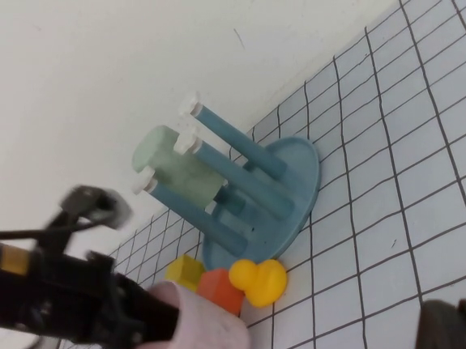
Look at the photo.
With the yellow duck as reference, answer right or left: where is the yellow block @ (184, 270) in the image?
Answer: left
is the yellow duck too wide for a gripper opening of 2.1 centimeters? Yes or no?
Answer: Yes.
